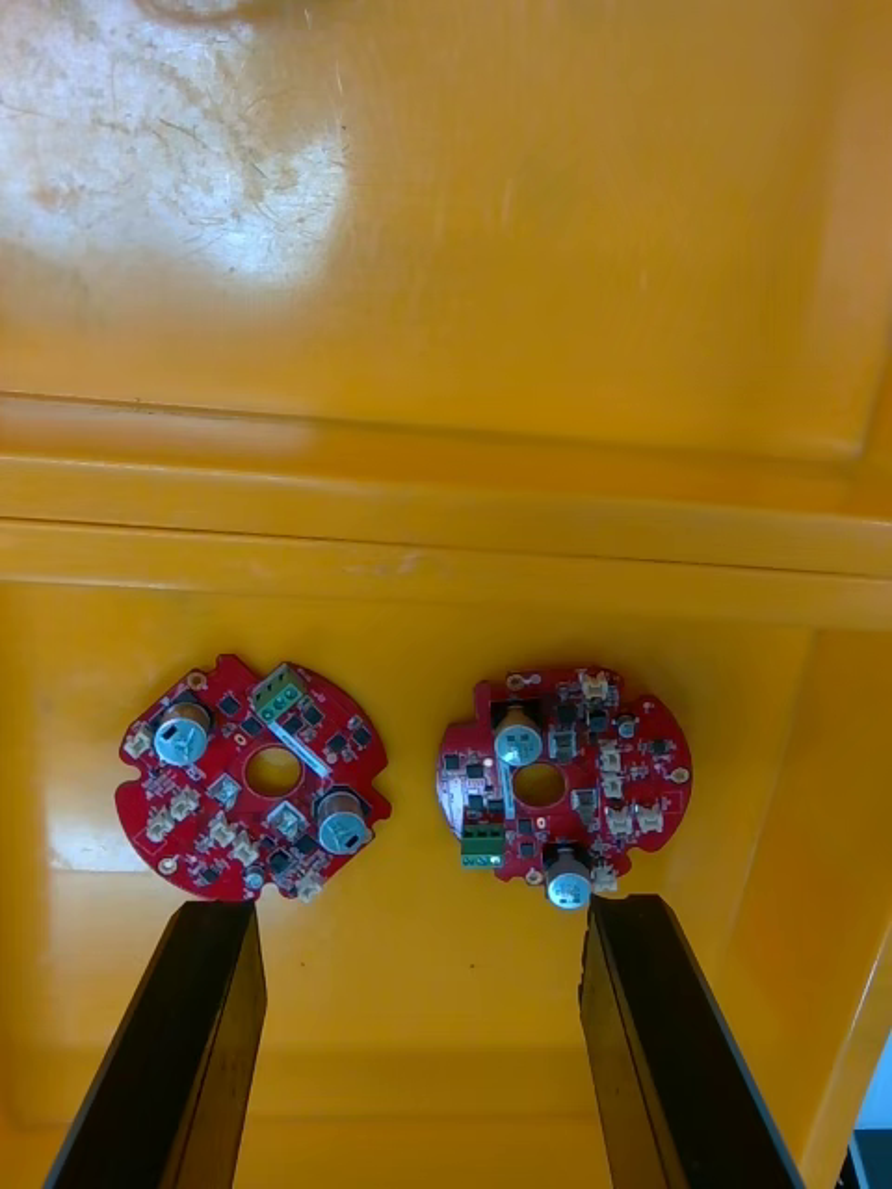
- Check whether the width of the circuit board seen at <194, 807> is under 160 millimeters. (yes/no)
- yes
